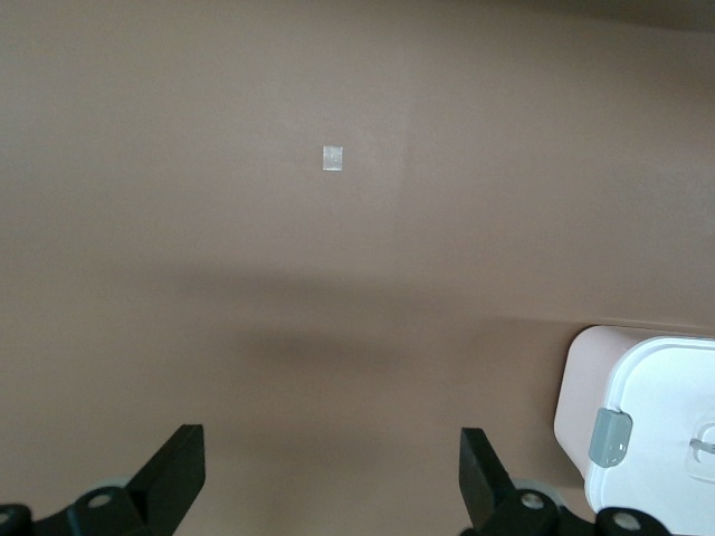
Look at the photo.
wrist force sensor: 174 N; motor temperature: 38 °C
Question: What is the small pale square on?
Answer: A plain brown surface

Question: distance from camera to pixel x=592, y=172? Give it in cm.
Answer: 57.1 cm.

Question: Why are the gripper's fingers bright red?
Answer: They aren't red; the gripper's fingers are black.

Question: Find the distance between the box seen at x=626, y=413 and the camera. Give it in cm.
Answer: 47.5 cm.

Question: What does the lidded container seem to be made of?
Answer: Plastic, by the look of it

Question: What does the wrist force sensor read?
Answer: 174 N

